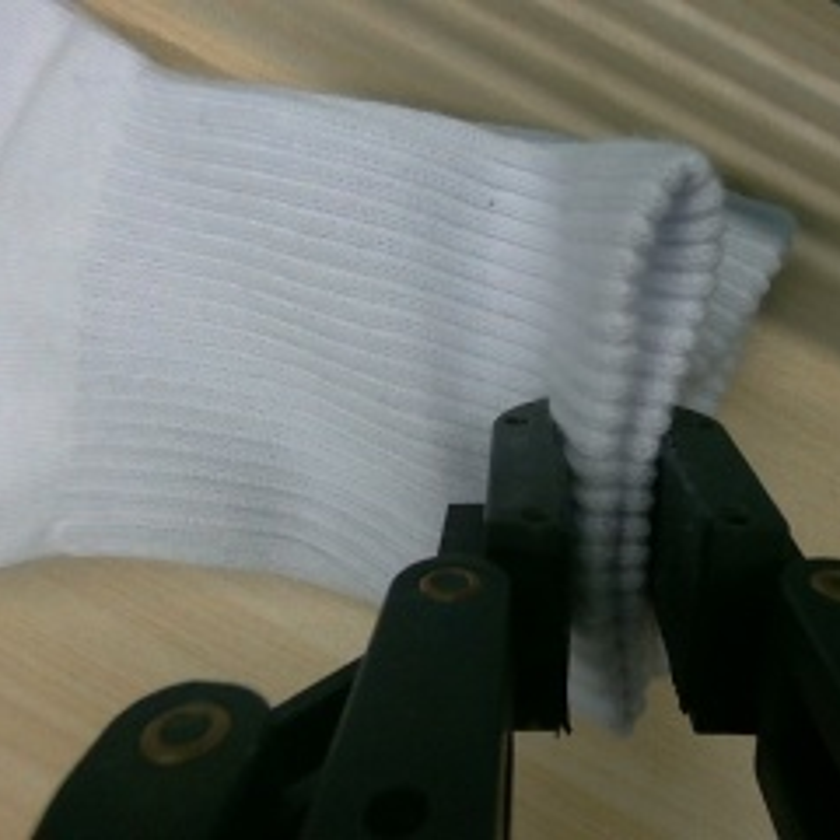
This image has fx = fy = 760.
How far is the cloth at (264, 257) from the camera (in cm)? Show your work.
Real size: about 6.5 cm
Edge pixels: (206, 562), (297, 91)
Apparent size = sqrt((297 - 206)^2 + (562 - 91)^2) = 480 px
Distance = focal length * real size / apparent size = 760 * 6.5 / 480 = 10.3 cm
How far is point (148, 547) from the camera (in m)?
0.112
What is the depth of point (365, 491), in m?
0.102
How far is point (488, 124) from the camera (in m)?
0.107
